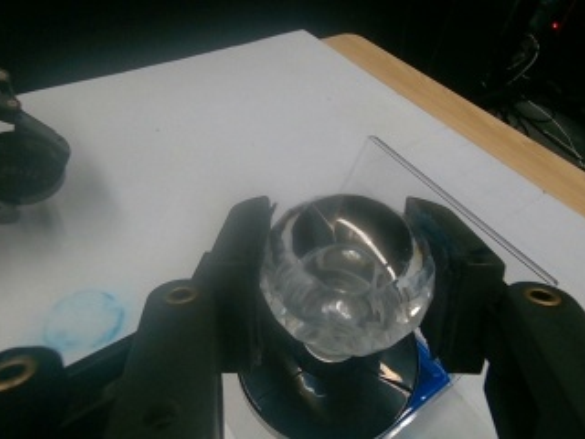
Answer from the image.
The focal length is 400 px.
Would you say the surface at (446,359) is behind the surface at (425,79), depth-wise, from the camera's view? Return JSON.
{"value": false}
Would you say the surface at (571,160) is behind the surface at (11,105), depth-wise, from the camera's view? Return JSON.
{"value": true}
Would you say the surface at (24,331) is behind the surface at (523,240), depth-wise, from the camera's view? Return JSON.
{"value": false}
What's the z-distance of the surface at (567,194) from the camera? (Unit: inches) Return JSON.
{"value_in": 15.6}
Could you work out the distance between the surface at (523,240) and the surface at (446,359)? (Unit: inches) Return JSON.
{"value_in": 11.6}
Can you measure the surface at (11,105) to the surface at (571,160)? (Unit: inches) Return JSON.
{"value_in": 72.5}
